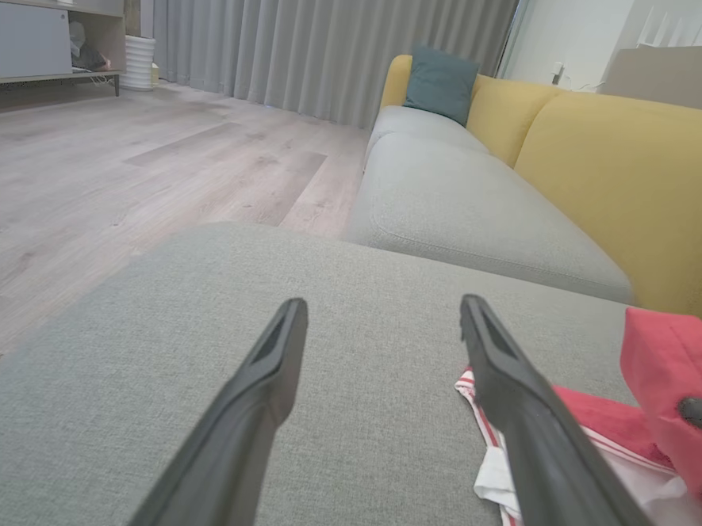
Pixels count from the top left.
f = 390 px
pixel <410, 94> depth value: 2.64 meters
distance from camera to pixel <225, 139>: 2.29 meters
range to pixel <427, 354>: 0.33 meters
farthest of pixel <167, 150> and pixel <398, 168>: pixel <167, 150>
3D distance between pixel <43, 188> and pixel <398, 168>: 1.16 meters
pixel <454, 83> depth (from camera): 2.61 meters
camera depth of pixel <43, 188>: 1.31 meters
